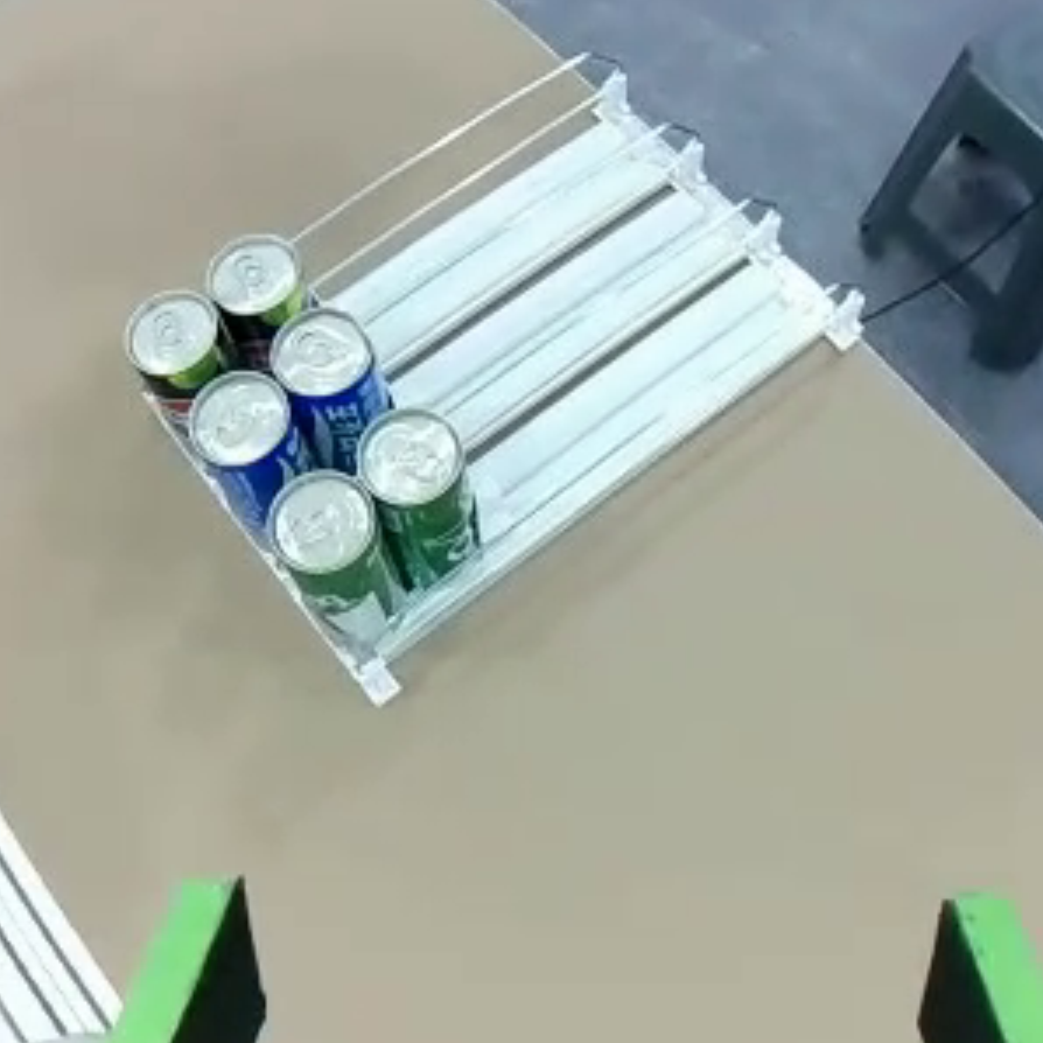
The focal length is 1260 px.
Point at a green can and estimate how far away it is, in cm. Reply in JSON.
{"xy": [407, 456], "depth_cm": 59.7}
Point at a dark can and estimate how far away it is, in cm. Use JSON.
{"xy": [320, 358], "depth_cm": 61.6}
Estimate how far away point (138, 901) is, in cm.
66.4
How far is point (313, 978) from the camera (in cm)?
65.1
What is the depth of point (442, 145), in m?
0.829
